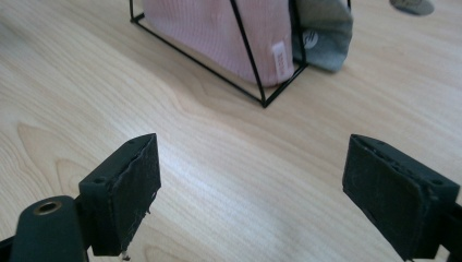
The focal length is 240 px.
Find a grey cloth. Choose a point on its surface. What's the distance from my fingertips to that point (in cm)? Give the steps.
Where the fingertips would meet: pixel (249, 144), depth: about 11.2 cm
Grey cloth: pixel (326, 19), depth: about 19.8 cm
Ahead = object depth - fingertip depth = 19.8 - 11.2 = 8.6 cm
Right of the fingertips: about 7.2 cm
Down from the fingertips: about -10.1 cm
Total distance = sqrt(ahead^2 + right^2 + down^2) = sqrt(8.6^2 + 7.2^2 + (-10.1)^2) = 15.1 cm
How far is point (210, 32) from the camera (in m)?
0.215
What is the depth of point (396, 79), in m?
0.219
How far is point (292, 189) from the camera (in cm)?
16.4
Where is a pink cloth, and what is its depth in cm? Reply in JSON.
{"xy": [197, 21], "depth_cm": 21.8}
